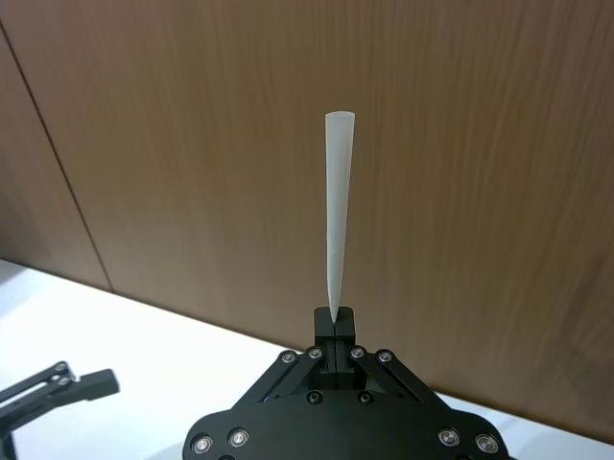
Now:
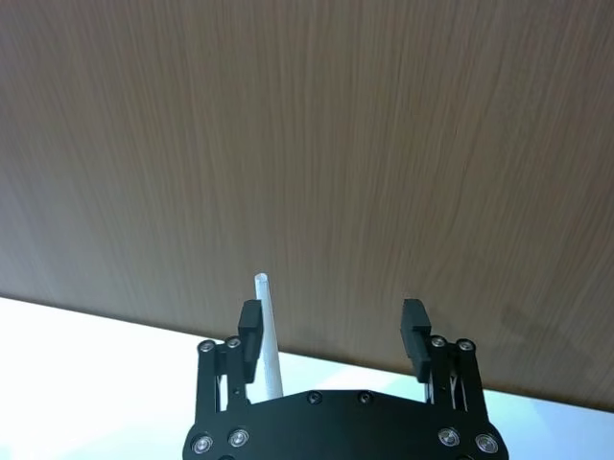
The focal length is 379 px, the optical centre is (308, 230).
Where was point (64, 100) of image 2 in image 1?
[270, 170]
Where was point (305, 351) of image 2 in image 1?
[446, 390]
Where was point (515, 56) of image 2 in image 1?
out of view
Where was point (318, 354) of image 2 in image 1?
[459, 395]
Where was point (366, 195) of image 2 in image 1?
[532, 260]
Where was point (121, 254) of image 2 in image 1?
[288, 290]
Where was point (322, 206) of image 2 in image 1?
[486, 265]
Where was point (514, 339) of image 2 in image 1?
out of view
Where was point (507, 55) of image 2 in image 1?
out of view
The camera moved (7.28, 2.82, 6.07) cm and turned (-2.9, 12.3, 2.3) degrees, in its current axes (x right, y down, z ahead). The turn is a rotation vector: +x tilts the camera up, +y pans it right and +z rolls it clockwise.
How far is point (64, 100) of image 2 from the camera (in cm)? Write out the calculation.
Match in image 1: (270, 170)
Lens distortion: small
Corrected for the turn = (270, 170) rotated by (2.9, -12.3, -2.3) degrees = (181, 150)
Shift in x = 181 - 64 = 117 px
Pixels from centre = 181 - 308 = -127 px
Depth = (focal length * move right - pixels from centre * move ahead) / shift = (379 * 7.28 - (-127) * 6.07) / 117 = (2759.12 - (-770.89)) / 117 = 3530.01 / 117 = 30.2 cm
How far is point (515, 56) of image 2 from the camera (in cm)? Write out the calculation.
Match in image 1: out of view, so can't triangulate
Depth ~ 21.6 cm
